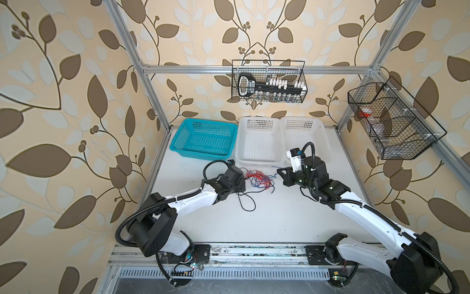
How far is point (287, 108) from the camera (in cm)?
114.3
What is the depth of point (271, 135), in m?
1.178
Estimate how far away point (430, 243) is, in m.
0.405
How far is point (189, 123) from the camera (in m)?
1.136
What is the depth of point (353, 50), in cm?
87.4
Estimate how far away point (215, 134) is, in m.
1.162
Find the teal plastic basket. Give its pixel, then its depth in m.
(211, 140), 1.158 m
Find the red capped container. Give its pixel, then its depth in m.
(366, 112), 0.817 m
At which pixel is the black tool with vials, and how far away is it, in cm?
(270, 89), 85.8 cm
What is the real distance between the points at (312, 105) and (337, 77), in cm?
20.2
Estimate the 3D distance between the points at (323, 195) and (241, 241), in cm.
43.2
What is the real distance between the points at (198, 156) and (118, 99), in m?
0.460
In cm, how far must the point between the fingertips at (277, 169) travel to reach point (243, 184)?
16.6
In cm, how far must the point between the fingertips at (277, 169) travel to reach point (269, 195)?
18.5
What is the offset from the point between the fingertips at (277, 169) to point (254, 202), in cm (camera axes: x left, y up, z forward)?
9.9, -17.6, 9.7
